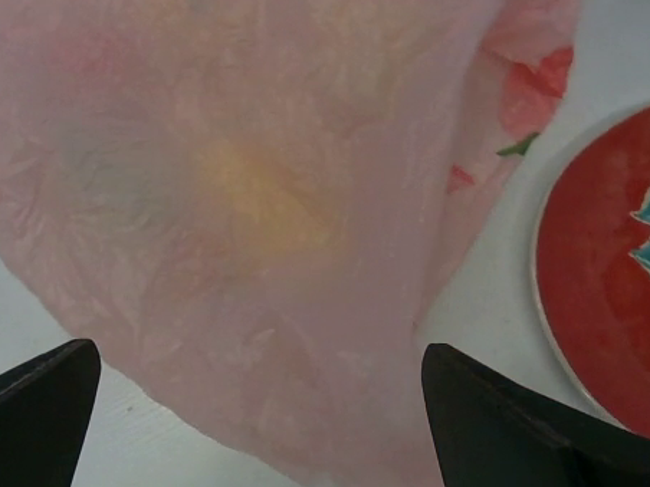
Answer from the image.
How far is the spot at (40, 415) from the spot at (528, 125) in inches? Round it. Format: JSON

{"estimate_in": 13}

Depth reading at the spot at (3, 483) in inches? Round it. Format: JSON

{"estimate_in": 4}

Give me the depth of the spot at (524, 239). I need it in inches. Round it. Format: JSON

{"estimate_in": 15}

